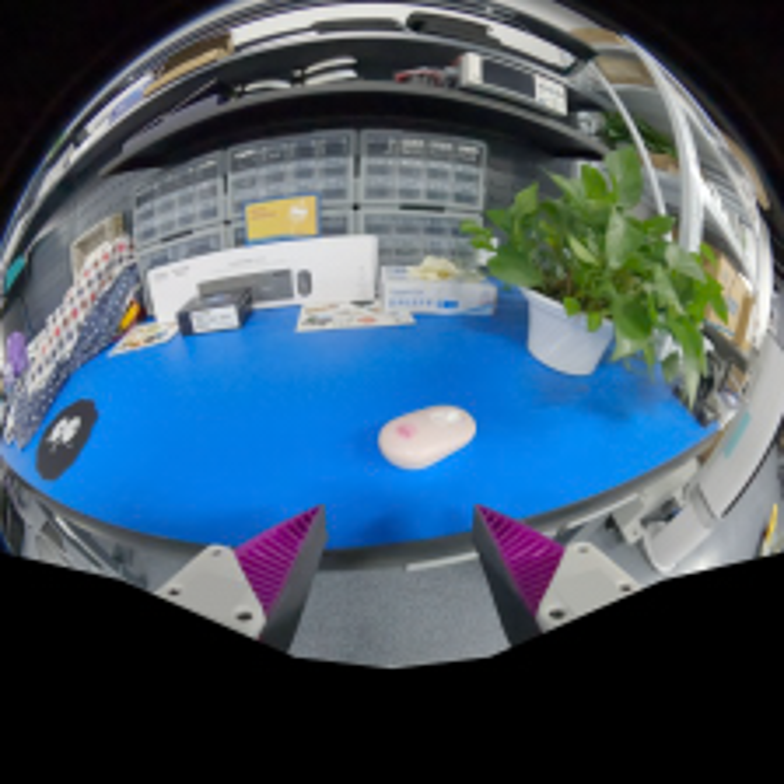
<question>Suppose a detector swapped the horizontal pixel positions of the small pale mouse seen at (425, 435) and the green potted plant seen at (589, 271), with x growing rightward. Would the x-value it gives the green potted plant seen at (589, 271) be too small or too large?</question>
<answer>too small</answer>
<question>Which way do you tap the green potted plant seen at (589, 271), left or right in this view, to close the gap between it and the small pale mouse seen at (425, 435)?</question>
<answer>left</answer>
